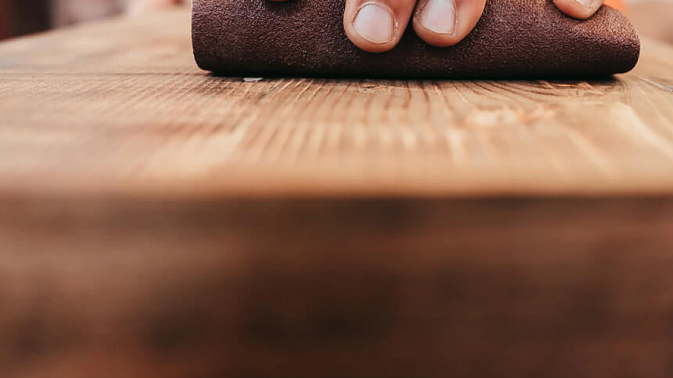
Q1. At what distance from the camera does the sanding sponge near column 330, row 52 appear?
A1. 22.5 centimeters

